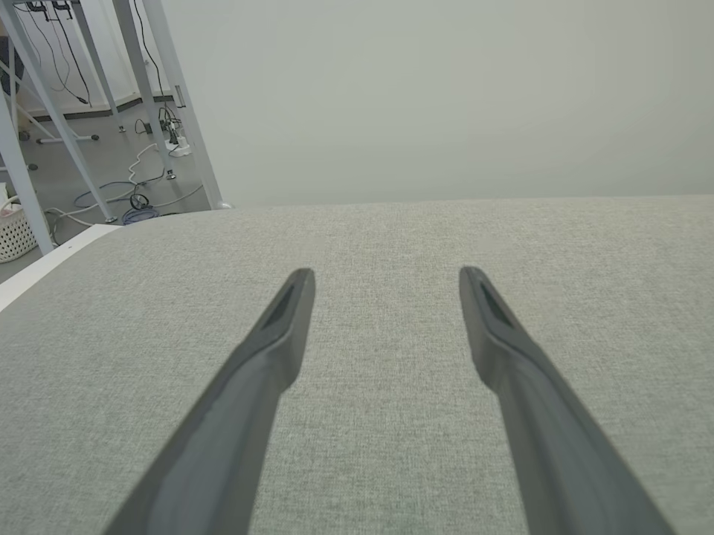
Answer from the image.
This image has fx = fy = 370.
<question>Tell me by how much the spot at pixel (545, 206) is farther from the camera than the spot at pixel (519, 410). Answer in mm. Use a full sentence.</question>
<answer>The depth of the spot at pixel (545, 206) minus the depth of the spot at pixel (519, 410) comes out to 303 mm.</answer>
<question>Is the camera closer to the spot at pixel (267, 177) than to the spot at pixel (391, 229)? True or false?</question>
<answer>False.</answer>
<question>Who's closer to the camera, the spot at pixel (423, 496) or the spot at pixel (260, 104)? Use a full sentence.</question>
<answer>Of the spot at pixel (423, 496) and the spot at pixel (260, 104), nearest the camera position is the spot at pixel (423, 496).</answer>
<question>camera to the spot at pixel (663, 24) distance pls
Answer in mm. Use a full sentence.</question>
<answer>The distance from the camera to the spot at pixel (663, 24) comes out to 452 mm.</answer>
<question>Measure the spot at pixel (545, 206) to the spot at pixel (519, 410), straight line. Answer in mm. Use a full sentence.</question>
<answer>Going straight from the spot at pixel (545, 206) to the spot at pixel (519, 410) covers 359 mm.</answer>
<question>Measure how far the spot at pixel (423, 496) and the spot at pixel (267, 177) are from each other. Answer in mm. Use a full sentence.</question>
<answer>The spot at pixel (423, 496) and the spot at pixel (267, 177) are 600 mm apart.</answer>
